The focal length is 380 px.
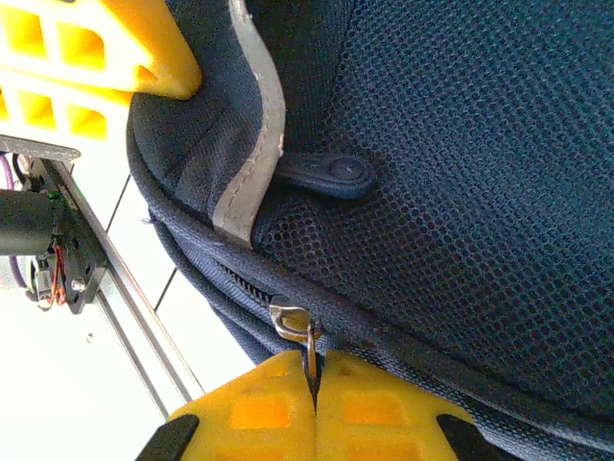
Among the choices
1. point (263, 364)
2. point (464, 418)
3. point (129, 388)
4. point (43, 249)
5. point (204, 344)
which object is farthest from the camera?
point (43, 249)

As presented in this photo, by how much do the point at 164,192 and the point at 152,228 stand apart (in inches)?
8.54

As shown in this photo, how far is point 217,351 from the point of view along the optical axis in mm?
245

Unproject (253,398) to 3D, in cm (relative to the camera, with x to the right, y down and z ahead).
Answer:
(-1.0, 3.0, 7.0)

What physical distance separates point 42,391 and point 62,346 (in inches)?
3.00

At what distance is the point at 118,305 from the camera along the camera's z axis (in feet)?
1.05

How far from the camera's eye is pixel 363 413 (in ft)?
0.23

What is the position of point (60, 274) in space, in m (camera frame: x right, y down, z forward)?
(-0.235, 0.038, 0.359)

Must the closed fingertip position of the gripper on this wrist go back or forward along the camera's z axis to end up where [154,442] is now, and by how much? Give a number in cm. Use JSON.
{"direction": "back", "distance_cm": 3.6}

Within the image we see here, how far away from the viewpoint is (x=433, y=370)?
67mm

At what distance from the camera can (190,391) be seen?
0.26 meters

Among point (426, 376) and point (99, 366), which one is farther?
point (99, 366)

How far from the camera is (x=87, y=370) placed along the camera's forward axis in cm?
35.0

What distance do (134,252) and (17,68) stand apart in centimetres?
22.9

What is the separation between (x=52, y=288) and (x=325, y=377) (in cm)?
39.0

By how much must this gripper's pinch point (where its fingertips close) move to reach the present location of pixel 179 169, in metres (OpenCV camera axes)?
(-0.036, -0.052, 0.007)

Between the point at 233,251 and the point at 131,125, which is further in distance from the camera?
the point at 131,125

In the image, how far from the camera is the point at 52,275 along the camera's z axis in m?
0.38

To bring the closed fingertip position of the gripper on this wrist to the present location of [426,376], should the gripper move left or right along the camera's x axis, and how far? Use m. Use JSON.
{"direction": "right", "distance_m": 0.021}

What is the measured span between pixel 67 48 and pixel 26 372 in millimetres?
486

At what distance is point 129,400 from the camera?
0.31 meters

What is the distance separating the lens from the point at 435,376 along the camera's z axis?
0.223ft

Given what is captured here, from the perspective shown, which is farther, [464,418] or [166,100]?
[166,100]

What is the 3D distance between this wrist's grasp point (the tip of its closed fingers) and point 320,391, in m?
0.02

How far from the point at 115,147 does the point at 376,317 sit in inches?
3.77

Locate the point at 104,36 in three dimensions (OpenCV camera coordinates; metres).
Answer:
(-0.051, -0.050, 0.095)

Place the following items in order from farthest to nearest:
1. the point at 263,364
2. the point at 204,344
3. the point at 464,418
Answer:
1. the point at 204,344
2. the point at 263,364
3. the point at 464,418
